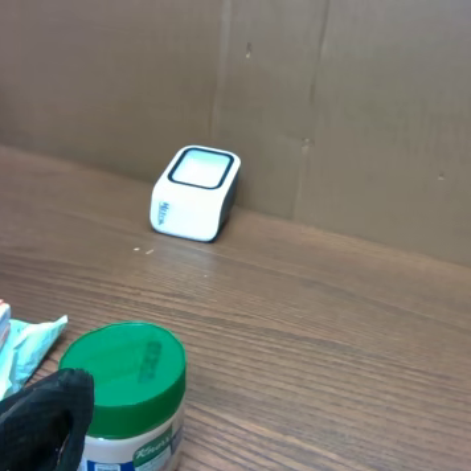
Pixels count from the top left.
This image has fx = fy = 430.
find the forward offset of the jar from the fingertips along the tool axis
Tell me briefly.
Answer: Roughly 11.5 cm.
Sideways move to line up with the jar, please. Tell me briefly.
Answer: Roughly 9.2 cm to the left.
